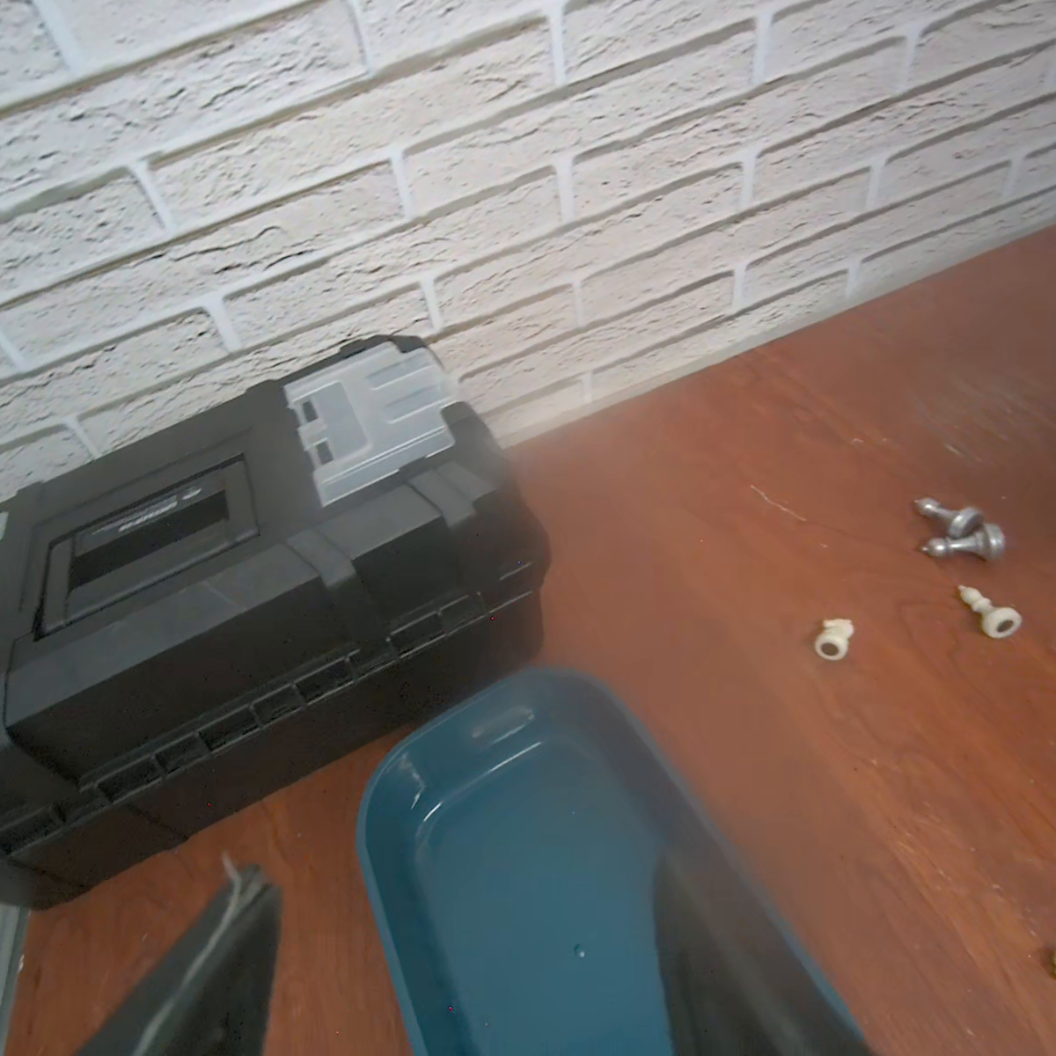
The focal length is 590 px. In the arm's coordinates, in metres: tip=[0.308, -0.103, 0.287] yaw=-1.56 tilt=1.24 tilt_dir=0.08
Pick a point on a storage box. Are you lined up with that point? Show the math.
Storage box: pixel (517, 823)
Where the gripper would land, going straight down: (596, 1053)
Error right in the picture ≈ -0.033 m
Error up in the picture ≈ 0.103 m
Picture right, in the arm's axes = (cos(yaw), sin(yaw)) = (cos(-1.56), sin(-1.56)) = (0.011, -1.000)
Picture up, in the arm's axes = (-sin(yaw), cos(yaw)) = (1.000, 0.011)
Move = error right × picture right + error up × picture up = -0.033 × (0.011, -1.000) + 0.103 × (1.000, 0.011) = (0.103, 0.034) m
Goal = tip + move = (0.308, -0.103) + (0.103, 0.034) = (0.411, -0.069) m
Distance to move = √(0.103² + 0.034²) = 0.108 m
Lined up (within 0.02 m)? 0.108 ≥ 0.02, so no
